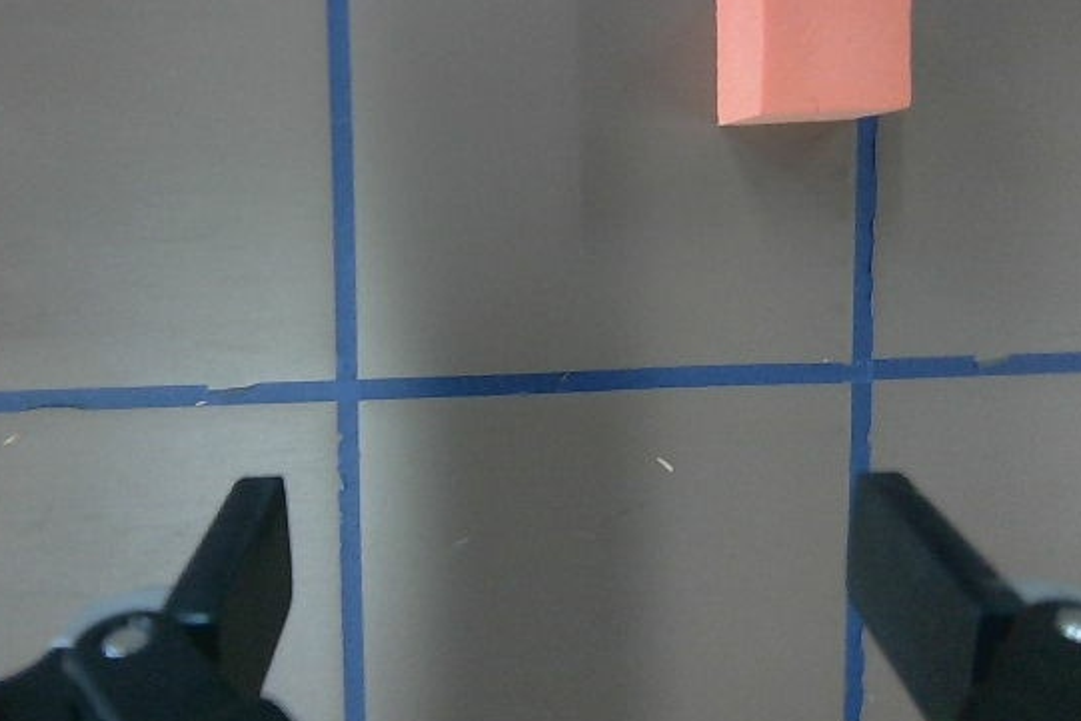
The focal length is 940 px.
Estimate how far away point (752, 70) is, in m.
0.375
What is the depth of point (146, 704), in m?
0.087
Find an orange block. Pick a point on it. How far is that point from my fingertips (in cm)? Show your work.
Where the fingertips would meet: pixel (567, 495), depth ≈ 15.9 cm
Orange block: pixel (814, 26), depth ≈ 36.4 cm
Ahead = object depth - fingertip depth = 36.4 - 15.9 = 20.5 cm
Right of the fingertips ≈ 11.1 cm
Down from the fingertips ≈ -13.3 cm
Total distance = sqrt(ahead^2 + right^2 + down^2) = sqrt(20.5^2 + 11.1^2 + (-13.3)^2) = 26.8 cm
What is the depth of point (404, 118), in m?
0.421
